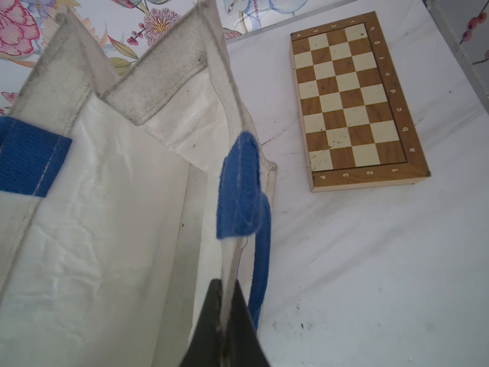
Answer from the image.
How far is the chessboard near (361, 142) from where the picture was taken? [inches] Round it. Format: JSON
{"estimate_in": 10}

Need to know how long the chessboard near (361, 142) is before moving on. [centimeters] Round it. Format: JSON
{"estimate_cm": 24}

